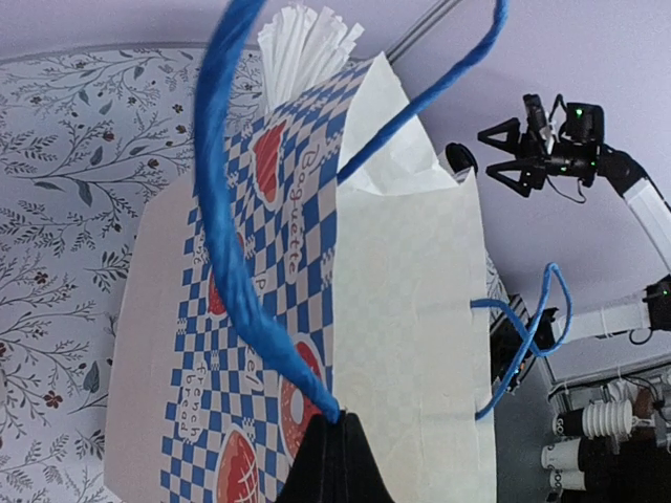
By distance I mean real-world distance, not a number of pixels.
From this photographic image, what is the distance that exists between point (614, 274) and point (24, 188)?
1081mm

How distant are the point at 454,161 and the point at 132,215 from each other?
0.562m

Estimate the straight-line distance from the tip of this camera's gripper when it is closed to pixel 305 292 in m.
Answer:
0.040

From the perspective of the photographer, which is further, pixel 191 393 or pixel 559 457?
pixel 559 457

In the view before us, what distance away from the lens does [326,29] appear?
35.8 cm

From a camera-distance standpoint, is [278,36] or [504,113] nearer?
[278,36]

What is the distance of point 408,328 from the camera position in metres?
0.223

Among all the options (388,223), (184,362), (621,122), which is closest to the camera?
(184,362)

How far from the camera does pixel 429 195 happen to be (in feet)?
0.820

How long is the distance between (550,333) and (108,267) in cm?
71.9

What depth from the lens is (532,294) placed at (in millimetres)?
826

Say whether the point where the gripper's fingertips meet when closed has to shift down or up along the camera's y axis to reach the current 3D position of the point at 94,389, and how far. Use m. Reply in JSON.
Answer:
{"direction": "down", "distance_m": 0.092}

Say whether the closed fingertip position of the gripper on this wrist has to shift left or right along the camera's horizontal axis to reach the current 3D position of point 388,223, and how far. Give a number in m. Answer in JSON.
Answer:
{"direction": "right", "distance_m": 0.040}

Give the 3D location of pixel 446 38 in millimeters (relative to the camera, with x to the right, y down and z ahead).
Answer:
(293, -536, 783)

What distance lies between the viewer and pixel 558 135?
19.70 inches

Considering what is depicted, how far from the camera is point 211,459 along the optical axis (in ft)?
0.420

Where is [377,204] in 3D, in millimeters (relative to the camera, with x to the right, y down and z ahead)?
(33, -30, 259)

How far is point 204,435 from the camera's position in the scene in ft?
0.446

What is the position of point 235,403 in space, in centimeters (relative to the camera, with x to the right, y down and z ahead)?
(-3.8, 6.2, 12.8)

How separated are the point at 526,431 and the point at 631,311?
0.382m

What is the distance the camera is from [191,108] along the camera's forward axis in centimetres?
47.9

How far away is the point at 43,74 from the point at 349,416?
56.5cm

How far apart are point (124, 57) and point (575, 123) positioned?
2.377 ft

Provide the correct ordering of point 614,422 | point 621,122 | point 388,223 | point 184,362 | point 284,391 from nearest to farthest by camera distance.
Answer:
point 284,391 < point 184,362 < point 388,223 < point 621,122 < point 614,422

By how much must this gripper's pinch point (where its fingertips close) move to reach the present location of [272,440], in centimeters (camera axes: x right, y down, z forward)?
(-2.1, 1.3, 1.3)

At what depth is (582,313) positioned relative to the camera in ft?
1.753
